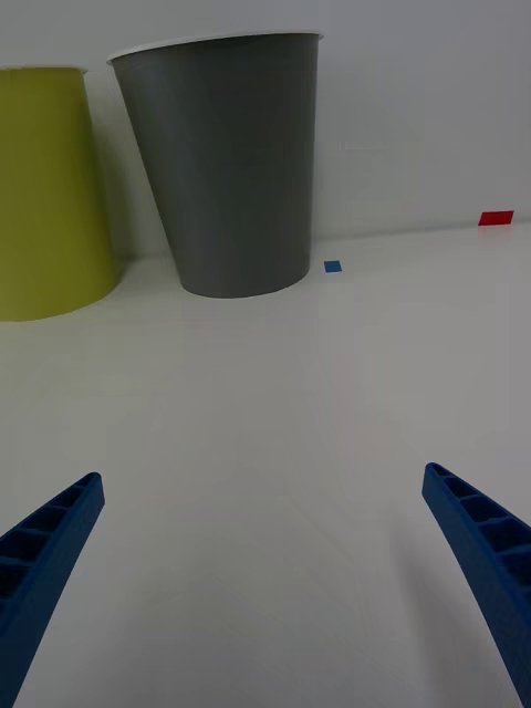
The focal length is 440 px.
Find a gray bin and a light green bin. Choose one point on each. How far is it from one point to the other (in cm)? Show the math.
Gray bin: at (232, 167), depth ≈ 39.0 cm
Light green bin: at (45, 195), depth ≈ 41.7 cm
Offset in the image plane ≈ 18.4 cm
Depth offset = 41.7 − 39.0 = 2.7 cm
Straight-line distance = √(offset in the image plane² + depth offset²) = √(18.4² + 2.7²) = 18.6 cm
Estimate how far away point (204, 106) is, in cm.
35.9
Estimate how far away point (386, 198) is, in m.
0.59
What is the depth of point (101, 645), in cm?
17.7
